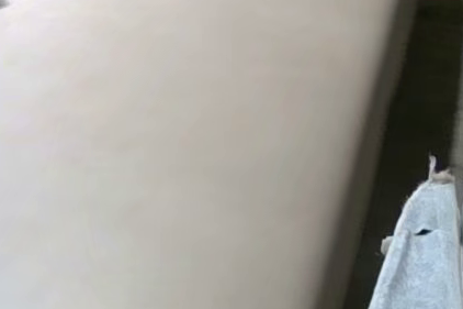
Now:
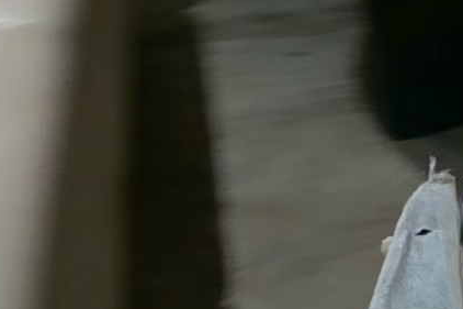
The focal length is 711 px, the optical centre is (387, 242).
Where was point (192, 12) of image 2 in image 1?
out of view
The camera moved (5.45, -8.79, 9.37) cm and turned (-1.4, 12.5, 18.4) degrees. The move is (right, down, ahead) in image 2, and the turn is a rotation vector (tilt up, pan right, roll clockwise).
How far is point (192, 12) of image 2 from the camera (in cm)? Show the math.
In image 1: out of view, so can't triangulate
Estimated depth ≈ 162.1 cm
